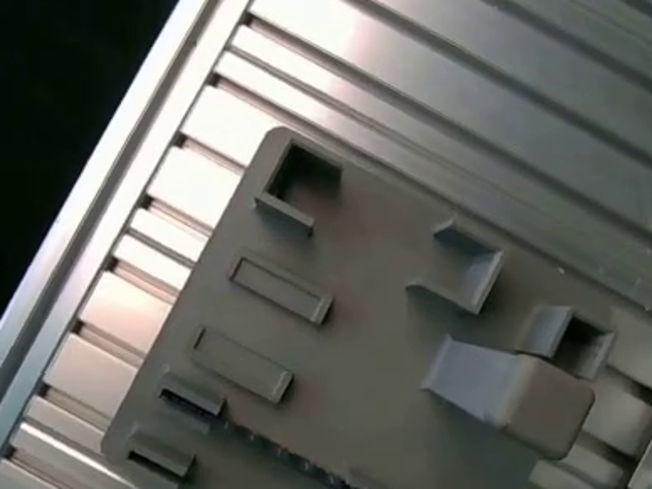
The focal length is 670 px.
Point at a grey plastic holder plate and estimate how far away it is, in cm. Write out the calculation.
Location: (274, 399)
Opposite edges: (187, 285), (529, 471)
Span in the image = √((529 − 187)² + (471 − 285)²) = 389 px
Real span ≈ 21.6 cm
Depth = focal length × real span / span in the image = 670 × 21.6 / 389 = 37.2 cm
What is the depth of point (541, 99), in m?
0.38
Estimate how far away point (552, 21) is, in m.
0.38
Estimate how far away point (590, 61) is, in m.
0.38
